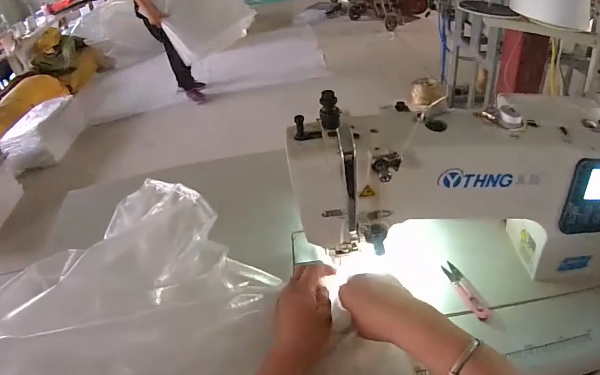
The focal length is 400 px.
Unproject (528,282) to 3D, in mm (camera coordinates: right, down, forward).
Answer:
(308, 115, 454)

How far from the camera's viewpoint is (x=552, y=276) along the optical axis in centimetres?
45.2

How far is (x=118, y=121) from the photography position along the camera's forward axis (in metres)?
2.30

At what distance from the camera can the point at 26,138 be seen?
6.893 feet

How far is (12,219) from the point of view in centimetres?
191.5

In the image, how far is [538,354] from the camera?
15.01 inches

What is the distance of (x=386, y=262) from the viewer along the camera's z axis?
516mm

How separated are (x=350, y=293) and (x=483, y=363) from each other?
0.17 metres

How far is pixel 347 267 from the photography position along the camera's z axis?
0.51m

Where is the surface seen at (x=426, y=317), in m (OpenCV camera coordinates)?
(0.124, 0.123, 0.355)

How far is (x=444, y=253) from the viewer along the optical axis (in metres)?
0.52

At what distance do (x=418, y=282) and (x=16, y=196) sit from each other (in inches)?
96.01

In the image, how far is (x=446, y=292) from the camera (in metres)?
0.46

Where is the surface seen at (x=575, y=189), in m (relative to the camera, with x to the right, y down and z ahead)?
(0.296, -0.013, 0.353)
